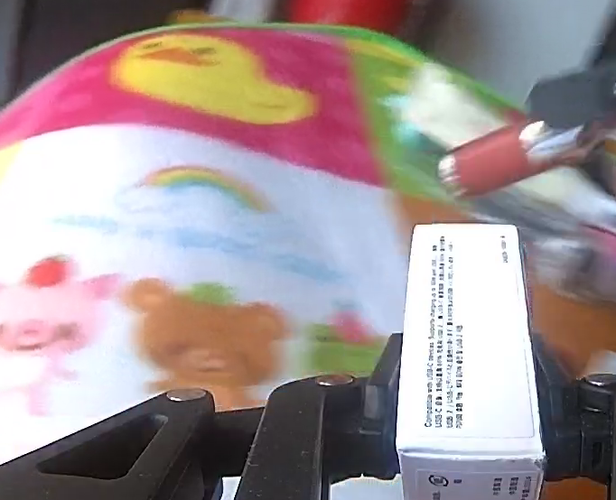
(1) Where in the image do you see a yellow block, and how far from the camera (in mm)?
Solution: No yellow block in this image.
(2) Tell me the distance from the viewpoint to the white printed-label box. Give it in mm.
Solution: 112
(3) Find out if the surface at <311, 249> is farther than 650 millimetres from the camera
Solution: No.
